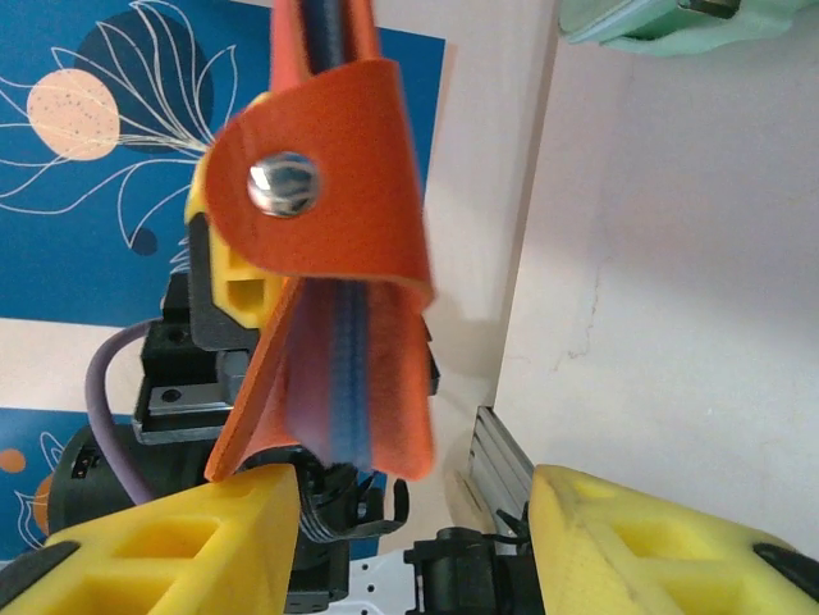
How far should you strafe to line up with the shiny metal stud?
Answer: 1.9cm left
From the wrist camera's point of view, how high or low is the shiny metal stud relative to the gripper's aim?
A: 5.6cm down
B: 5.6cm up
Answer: B
